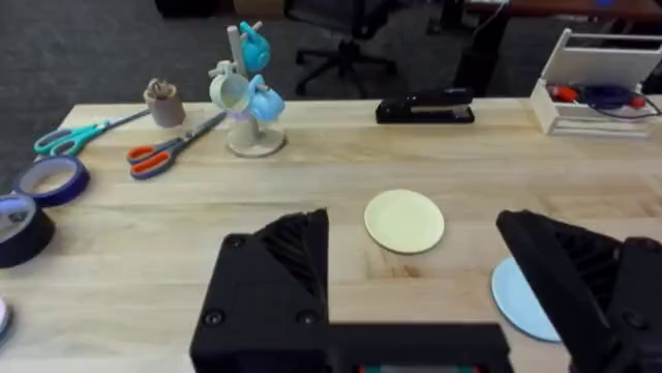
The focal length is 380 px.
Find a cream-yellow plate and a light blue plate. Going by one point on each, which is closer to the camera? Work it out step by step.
Cream-yellow plate: at (403, 217), depth ~ 55.6 cm
Light blue plate: at (515, 299), depth ~ 46.8 cm
Depths: 46.8 < 55.6
Closer to the camera: light blue plate
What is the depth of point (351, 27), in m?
1.915
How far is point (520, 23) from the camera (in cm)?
296.4
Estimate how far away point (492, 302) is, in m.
0.472
